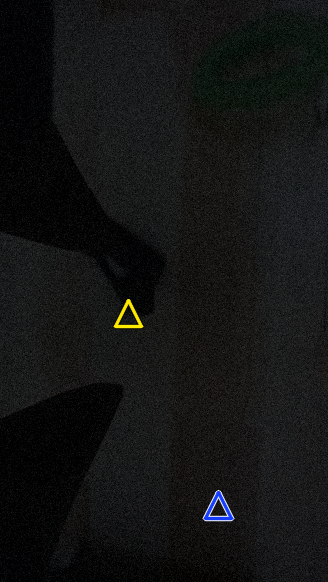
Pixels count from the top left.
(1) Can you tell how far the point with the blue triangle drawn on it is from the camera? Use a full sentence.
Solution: The camera depth at the point with the blue triangle drawn on it is 5.6 inches.
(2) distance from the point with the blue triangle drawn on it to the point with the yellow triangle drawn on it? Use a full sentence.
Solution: The estimated distance from the point with the yellow triangle drawn on it to the point with the blue triangle drawn on it is 4.1 inches.
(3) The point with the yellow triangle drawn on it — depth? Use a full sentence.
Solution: From the lens, the point with the yellow triangle drawn on it is about 5.8 inches away.
